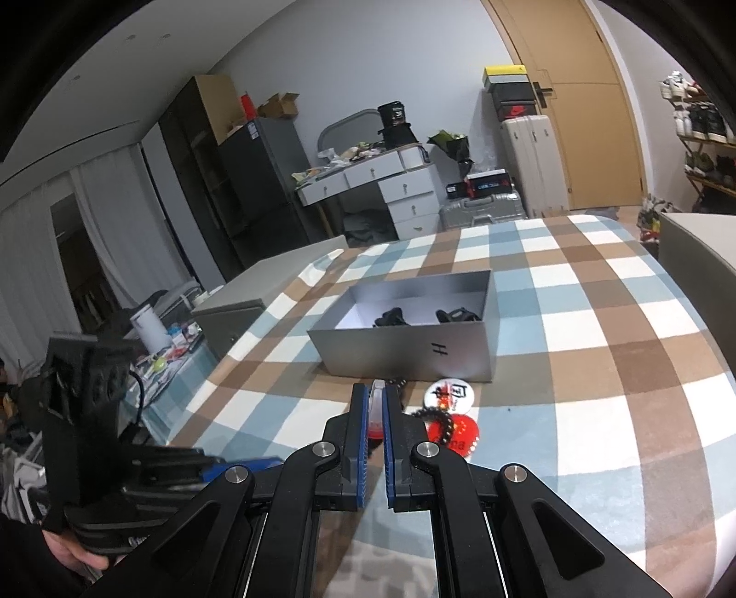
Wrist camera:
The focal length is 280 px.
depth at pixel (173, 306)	142cm.
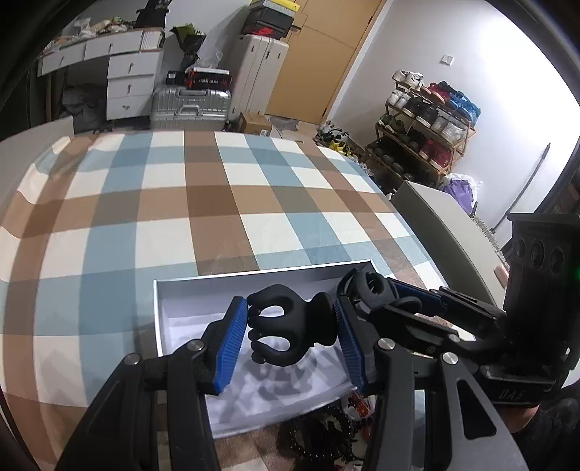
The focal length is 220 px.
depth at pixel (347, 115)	199cm.
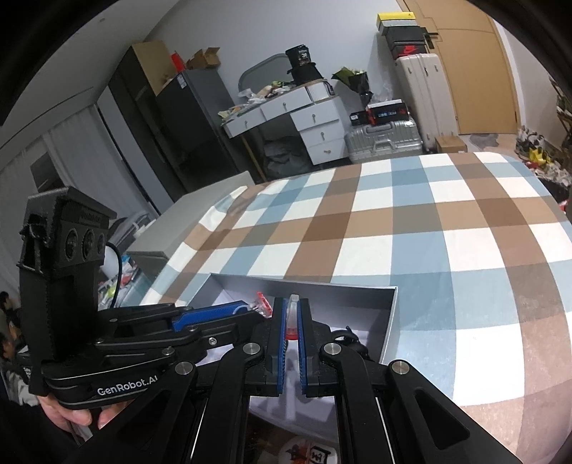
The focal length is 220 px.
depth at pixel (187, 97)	146cm.
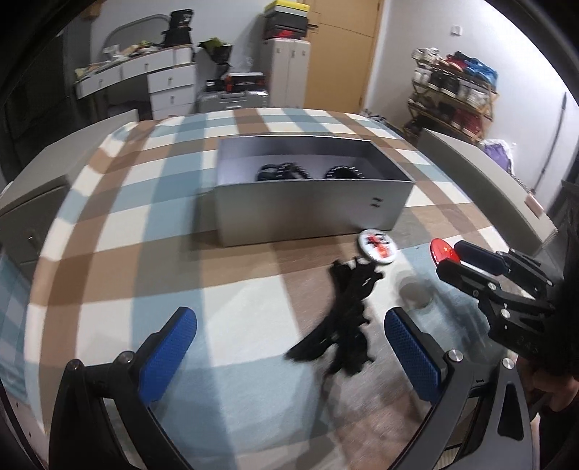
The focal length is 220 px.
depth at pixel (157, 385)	6cm.
